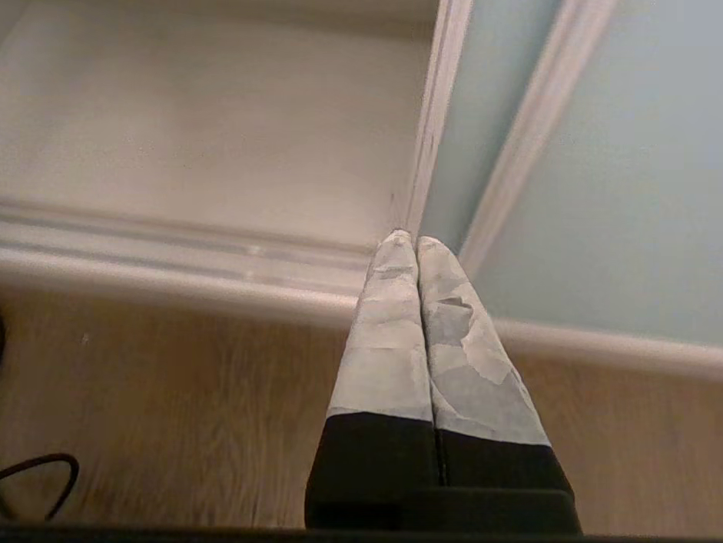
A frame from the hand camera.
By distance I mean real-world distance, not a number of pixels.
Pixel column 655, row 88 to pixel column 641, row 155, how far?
roughly 6.8 cm
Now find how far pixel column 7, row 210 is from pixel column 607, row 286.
approx 86.1 cm
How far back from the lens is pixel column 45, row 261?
It's roughly 73.1 cm from the lens.
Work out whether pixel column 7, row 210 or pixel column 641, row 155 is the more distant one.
Pixel column 7, row 210 is the more distant one.
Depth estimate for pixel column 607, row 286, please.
Somewhere near 56.8 cm.
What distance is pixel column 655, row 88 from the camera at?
It's roughly 32.2 cm from the lens.
